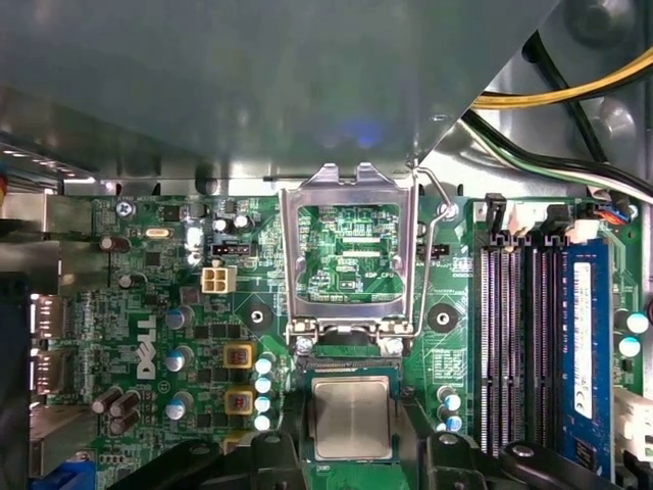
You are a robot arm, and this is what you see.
In this photo, of the surface at (x=18, y=195) and the surface at (x=47, y=303), the more distant one is the surface at (x=47, y=303).
The surface at (x=30, y=180) has a depth from the camera of 15.5cm.
distance from the surface at (x=47, y=303) to the surface at (x=274, y=65) is roughly 14.8cm
The surface at (x=274, y=65) sits 7.2cm from the camera.
The depth of the surface at (x=102, y=170) is 16.1cm.
From the lens, the surface at (x=562, y=384) is about 15.4cm away.
The distance from the surface at (x=482, y=426) to the surface at (x=102, y=170) is 18.3cm.
